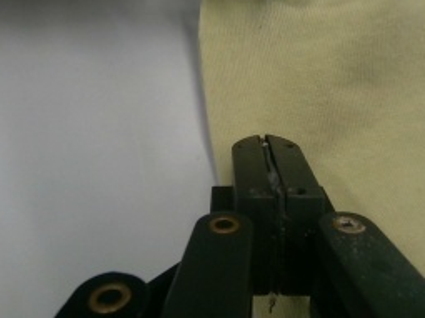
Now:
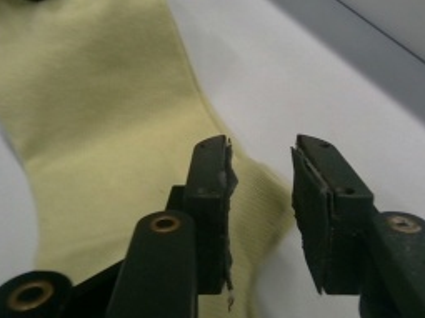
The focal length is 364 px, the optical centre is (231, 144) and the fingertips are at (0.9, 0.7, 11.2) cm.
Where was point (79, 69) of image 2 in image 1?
[321, 76]
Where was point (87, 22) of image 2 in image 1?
[344, 20]
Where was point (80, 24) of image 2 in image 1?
[337, 21]
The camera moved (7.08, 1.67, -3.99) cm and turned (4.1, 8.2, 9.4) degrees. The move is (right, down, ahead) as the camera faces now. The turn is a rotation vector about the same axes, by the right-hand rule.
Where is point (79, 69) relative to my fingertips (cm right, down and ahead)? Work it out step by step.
Match in image 1: (321, 76)
Lens distortion: small
Without the rotation = (321, 76) rotated by (-4.1, -8.2, -9.4) degrees = (257, 95)
Shift in x = 257 - 79 = 178 px
Pixels from centre = 257 - 231 = 26 px
Depth = (focal length × move right - pixels from centre × move ahead) / shift = (364 × 7.08 - 26 × (-3.99)) / 178 = (2577.12 - (-103.74)) / 178 = 2680.86 / 178 = 15.1 cm
Right of the camera = (x - centre x) × depth / focal length = (79 - 231) × 15.1 / 364 = -6.3 cm
Down from the camera = (y - centre y) × depth / focal length = (69 - 144) × 15.1 / 364 = -3.1 cm
Offset = (right, down, depth) - fingertips = (-6.3, -3.1, 15.1) - (0.9, 0.7, 11.2) = (-7.2, -3.8, 3.9) cm
Between the fingers? no
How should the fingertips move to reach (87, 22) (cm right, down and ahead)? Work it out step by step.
Match in image 1: (344, 20)
Lens distortion: small
Without the rotation = (344, 20) rotated by (-4.1, -8.2, -9.4) degrees = (269, 40)
Shift in x = 269 - 87 = 182 px
Pixels from centre = 269 - 231 = 38 px
Depth = (focal length × move right - pixels from centre × move ahead) / shift = (364 × 7.08 - 38 × (-3.99)) / 182 = (2577.12 - (-151.62)) / 182 = 2728.74 / 182 = 15.0 cm
Right of the camera = (x - centre x) × depth / focal length = (87 - 231) × 15.0 / 364 = -5.9 cm
Down from the camera = (y - centre y) × depth / focal length = (22 - 144) × 15.0 / 364 = -5.0 cm
Offset = (right, down, depth) - fingertips = (-5.9, -5.0, 15.0) - (0.9, 0.7, 11.2) = (-6.8, -5.7, 3.8) cm
Between the fingers? no
